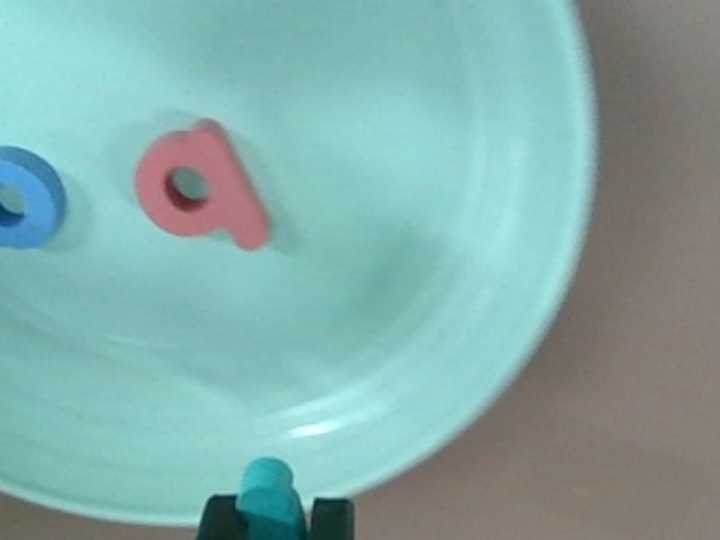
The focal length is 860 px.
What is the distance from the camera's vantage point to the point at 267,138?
0.199 meters

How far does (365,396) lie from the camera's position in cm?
22.3

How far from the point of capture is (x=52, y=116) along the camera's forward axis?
0.648 feet

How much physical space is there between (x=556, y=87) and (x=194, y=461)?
0.137 m

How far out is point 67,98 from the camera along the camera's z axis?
19.5cm

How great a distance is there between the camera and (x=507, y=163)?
0.190 metres

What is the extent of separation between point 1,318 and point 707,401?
191 mm

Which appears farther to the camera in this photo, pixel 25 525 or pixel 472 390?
pixel 25 525

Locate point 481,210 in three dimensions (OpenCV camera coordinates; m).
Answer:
(0.028, -0.014, 0.199)

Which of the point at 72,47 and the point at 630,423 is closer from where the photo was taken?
the point at 72,47

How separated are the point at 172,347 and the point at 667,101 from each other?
138 millimetres

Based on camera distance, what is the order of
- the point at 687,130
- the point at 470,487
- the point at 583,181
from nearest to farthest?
the point at 583,181
the point at 687,130
the point at 470,487

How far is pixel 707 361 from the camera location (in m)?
0.233

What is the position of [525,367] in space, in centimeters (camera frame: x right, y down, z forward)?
(4.4, 2.6, 23.6)

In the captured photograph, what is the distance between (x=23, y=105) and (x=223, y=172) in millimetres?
49

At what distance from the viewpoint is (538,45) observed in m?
0.171

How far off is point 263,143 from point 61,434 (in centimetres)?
10.0

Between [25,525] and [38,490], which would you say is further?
[25,525]

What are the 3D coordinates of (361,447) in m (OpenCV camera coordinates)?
(0.000, 0.045, 0.223)

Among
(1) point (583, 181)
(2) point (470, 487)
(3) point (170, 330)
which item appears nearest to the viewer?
(1) point (583, 181)

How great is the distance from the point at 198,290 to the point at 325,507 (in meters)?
0.081

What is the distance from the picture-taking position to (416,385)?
0.217 m

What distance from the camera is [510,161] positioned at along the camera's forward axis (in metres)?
0.190
